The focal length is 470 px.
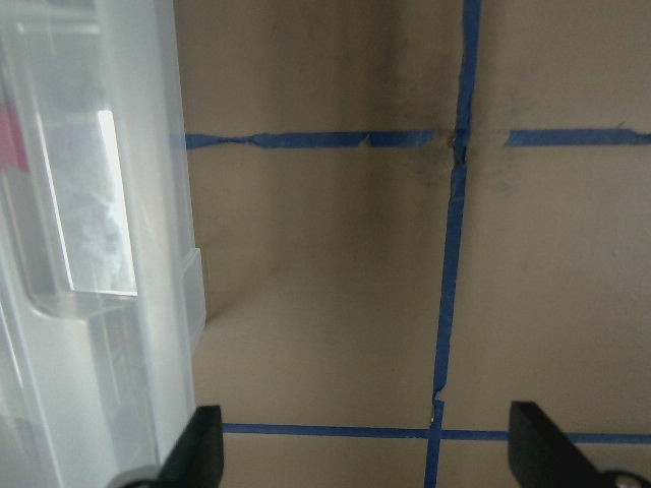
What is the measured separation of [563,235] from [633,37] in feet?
0.44

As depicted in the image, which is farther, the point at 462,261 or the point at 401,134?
the point at 462,261

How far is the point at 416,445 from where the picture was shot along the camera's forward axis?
1.328 ft

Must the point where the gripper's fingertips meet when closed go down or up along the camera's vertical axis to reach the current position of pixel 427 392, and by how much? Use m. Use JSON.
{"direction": "down", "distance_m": 0.065}

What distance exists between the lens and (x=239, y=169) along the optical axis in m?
0.33

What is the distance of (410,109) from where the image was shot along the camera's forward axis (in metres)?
0.31

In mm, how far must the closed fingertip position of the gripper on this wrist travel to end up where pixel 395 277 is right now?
200

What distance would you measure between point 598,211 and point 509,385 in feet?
0.50

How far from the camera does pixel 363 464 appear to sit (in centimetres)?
41.5

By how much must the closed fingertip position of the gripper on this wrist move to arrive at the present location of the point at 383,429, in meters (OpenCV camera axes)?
(0.034, 0.101, 0.241)

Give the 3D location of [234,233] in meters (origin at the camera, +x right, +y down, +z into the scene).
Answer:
(-0.072, -0.006, 0.348)

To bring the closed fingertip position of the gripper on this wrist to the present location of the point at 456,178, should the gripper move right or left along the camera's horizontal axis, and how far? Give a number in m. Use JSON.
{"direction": "right", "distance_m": 0.075}

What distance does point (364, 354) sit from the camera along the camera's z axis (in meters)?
0.38

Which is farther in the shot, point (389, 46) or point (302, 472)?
point (302, 472)

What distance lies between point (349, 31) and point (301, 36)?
31mm

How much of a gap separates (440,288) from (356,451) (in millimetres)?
170

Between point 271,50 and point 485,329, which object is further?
point 485,329

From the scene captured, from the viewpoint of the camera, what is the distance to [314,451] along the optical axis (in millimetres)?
412

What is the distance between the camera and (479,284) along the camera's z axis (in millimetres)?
352

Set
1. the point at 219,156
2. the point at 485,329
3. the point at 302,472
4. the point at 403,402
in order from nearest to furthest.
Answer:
1. the point at 219,156
2. the point at 485,329
3. the point at 403,402
4. the point at 302,472

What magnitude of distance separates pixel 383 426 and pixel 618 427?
19.5 centimetres

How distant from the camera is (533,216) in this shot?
0.33m

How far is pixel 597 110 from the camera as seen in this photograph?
305 millimetres

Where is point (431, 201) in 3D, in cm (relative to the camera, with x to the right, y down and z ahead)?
(7.1, -2.8, 33.2)

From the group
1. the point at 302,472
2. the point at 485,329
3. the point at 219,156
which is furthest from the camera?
the point at 302,472

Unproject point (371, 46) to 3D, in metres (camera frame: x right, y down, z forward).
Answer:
(0.026, -0.125, 0.300)

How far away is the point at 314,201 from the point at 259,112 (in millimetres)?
72
